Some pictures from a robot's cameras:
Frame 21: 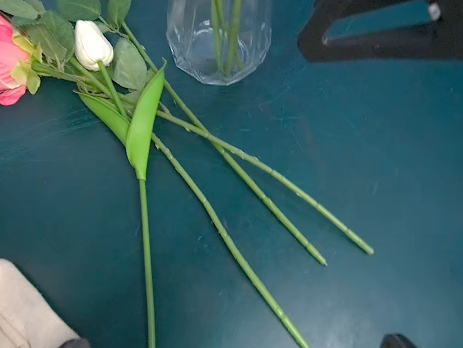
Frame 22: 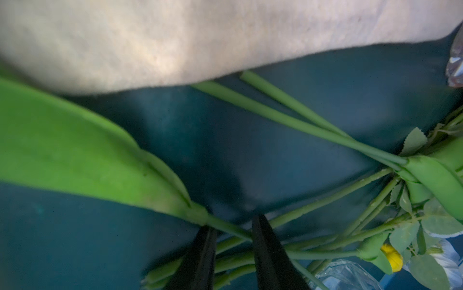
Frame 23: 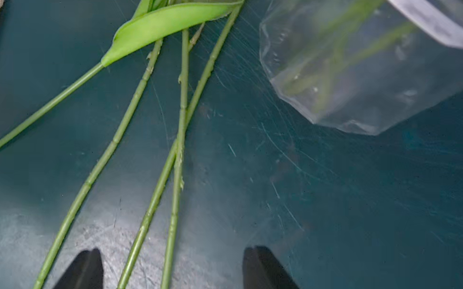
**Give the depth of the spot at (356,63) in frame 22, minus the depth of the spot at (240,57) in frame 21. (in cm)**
-20.1 cm.

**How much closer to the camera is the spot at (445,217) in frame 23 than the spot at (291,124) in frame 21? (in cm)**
6.4 cm.

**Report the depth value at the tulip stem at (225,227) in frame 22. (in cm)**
9.2 cm.

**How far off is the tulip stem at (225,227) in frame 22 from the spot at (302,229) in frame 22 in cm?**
8.9 cm.

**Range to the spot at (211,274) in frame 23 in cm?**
24.7 cm.

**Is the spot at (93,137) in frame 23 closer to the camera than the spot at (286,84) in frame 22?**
No.

